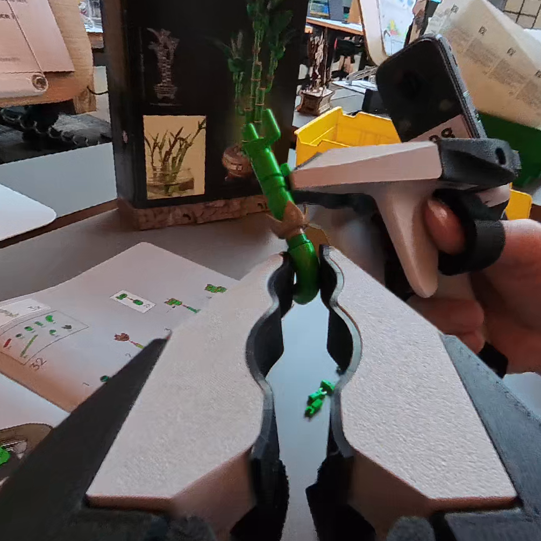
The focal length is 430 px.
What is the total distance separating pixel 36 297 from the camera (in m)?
0.36

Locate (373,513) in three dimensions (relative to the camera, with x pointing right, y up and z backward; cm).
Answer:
(1.7, -4.1, -6.8)

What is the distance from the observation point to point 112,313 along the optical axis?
0.36 metres

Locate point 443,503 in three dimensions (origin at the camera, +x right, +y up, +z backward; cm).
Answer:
(2.5, -3.4, -5.9)

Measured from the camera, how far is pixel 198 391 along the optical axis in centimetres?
8.3

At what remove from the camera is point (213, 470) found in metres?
0.07

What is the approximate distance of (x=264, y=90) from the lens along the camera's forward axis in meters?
0.48

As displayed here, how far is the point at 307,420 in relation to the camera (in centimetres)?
29.1

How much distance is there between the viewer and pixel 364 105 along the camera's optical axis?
1085 millimetres

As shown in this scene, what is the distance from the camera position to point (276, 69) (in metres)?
0.48

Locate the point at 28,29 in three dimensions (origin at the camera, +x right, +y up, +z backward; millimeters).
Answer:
(-199, 201, -397)

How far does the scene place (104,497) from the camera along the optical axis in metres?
0.07
